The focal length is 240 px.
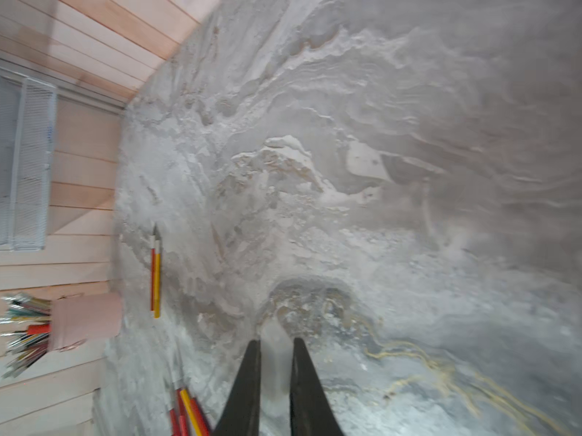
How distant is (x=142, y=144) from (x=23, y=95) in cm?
25.8

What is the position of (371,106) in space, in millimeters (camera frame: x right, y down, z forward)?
(55, -71, 170)

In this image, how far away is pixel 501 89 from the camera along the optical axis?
0.412ft

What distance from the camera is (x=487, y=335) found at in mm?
125

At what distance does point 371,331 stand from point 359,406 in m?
0.048

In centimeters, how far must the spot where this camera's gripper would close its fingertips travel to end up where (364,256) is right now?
9.4

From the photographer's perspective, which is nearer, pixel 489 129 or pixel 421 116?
pixel 489 129

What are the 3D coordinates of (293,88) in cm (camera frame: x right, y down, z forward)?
(0.2, -10.9, 21.8)

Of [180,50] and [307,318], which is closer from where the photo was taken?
[307,318]

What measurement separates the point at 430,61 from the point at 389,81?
0.076 feet

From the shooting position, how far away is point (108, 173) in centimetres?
63.5

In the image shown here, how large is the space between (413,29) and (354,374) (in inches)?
8.31

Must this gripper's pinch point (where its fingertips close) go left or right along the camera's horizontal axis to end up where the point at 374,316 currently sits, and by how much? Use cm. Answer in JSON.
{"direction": "right", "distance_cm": 5.9}

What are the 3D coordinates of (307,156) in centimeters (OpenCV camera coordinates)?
(1.3, -4.8, 20.5)

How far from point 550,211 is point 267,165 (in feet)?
0.624

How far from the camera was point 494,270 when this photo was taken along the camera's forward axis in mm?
125

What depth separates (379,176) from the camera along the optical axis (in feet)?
0.538

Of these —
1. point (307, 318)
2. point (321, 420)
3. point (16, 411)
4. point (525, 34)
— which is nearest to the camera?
point (321, 420)

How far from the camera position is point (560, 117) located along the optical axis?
0.113 meters

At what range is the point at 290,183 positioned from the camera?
21.7cm

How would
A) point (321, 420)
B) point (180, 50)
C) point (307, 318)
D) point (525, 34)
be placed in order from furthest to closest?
point (180, 50)
point (307, 318)
point (525, 34)
point (321, 420)

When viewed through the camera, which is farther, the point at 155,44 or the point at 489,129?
the point at 155,44

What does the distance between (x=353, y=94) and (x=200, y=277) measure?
0.264m

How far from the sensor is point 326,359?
18.5cm

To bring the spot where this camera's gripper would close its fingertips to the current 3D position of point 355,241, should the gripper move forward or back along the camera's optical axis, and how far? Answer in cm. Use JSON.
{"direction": "forward", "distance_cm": 7.8}

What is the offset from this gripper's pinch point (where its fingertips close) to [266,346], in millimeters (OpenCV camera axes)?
(-19, 62, 131)

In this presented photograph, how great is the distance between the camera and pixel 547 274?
0.372 feet
